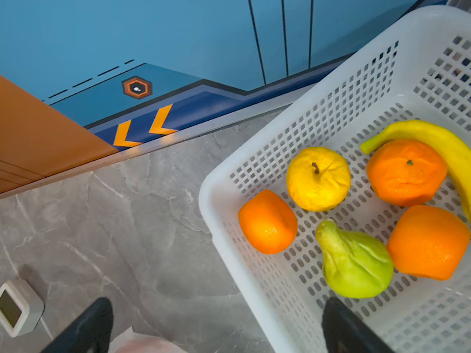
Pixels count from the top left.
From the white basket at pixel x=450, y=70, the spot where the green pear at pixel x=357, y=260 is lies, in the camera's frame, 5.2 in left, 7.8 in down and 1.4 in back.
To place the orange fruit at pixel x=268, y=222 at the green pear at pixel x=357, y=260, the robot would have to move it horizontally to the right in the image.
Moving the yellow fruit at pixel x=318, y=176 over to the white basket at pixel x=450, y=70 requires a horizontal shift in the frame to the right.
